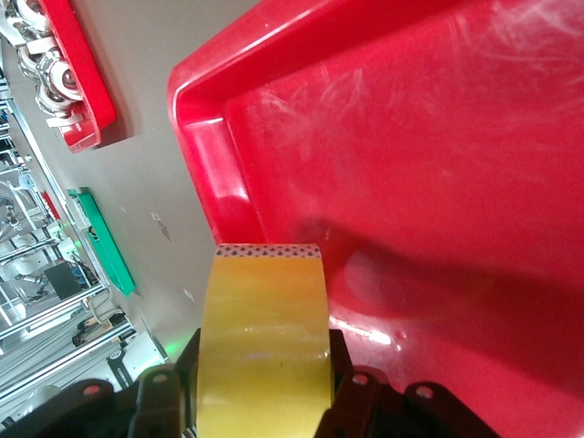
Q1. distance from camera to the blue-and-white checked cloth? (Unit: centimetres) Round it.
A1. Not found

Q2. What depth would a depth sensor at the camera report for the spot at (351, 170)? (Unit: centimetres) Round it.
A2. About 17 cm

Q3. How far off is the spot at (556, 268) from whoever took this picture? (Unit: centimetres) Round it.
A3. About 12 cm

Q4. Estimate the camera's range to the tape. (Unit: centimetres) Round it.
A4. About 13 cm

